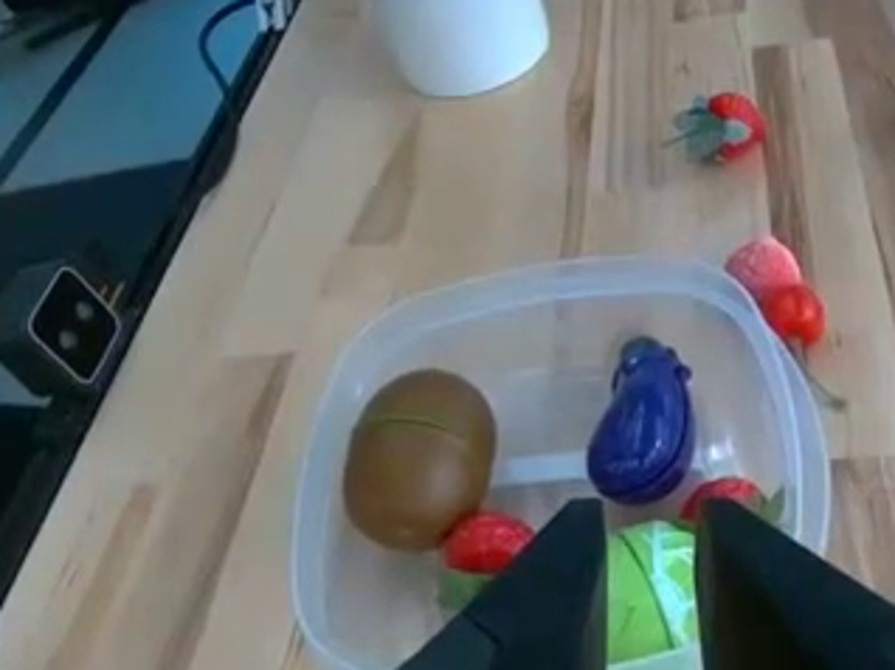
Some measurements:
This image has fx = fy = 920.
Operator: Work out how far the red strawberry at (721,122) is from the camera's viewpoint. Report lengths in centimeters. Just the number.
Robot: 43.3
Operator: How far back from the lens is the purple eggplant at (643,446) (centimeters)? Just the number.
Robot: 29.4
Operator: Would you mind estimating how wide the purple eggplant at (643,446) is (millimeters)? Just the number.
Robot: 31
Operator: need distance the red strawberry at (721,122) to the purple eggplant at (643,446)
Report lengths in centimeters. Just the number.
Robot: 20.5
